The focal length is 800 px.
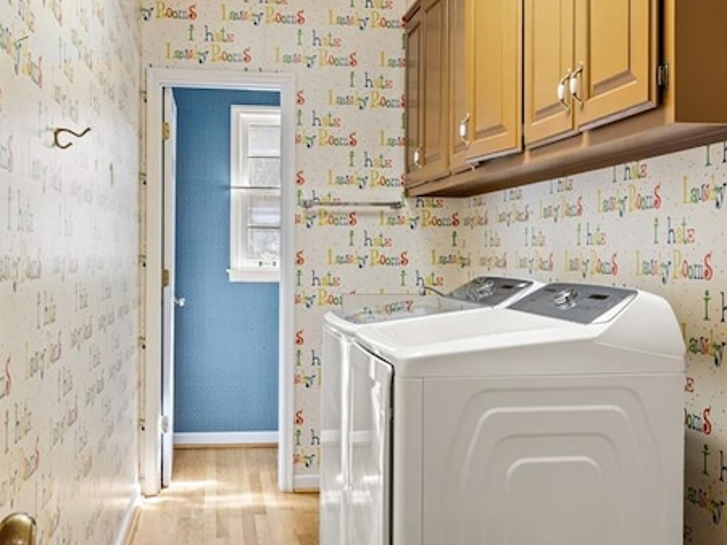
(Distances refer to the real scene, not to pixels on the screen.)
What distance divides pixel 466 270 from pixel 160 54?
1.79 m

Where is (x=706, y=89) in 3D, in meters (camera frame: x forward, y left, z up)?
(1.51, -0.64, 0.34)

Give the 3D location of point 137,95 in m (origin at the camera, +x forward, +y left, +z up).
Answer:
(3.72, 1.05, 0.82)

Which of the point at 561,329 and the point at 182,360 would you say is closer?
the point at 561,329

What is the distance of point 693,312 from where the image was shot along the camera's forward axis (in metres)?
1.93

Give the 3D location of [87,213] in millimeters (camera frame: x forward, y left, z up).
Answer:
(2298, 793, 169)

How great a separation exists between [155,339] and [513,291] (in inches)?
76.9

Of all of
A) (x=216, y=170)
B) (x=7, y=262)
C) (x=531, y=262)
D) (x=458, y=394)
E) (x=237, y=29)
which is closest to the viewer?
(x=7, y=262)

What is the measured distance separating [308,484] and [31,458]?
251 cm

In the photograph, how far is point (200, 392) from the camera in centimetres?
486

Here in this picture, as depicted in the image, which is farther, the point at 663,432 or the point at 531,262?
the point at 531,262

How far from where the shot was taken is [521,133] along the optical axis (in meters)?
2.27

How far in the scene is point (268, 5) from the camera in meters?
3.92

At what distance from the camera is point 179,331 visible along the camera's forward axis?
4.81m

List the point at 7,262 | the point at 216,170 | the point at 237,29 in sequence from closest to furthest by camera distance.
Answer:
the point at 7,262 → the point at 237,29 → the point at 216,170

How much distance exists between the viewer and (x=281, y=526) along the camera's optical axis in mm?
3470

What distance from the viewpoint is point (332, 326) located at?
2682 millimetres

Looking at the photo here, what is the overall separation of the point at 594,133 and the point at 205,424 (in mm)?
3566

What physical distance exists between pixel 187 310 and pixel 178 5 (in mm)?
1808

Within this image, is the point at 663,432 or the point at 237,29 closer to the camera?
the point at 663,432

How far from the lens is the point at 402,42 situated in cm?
401

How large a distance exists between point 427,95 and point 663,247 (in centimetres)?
175

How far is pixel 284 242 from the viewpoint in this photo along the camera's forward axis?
392cm
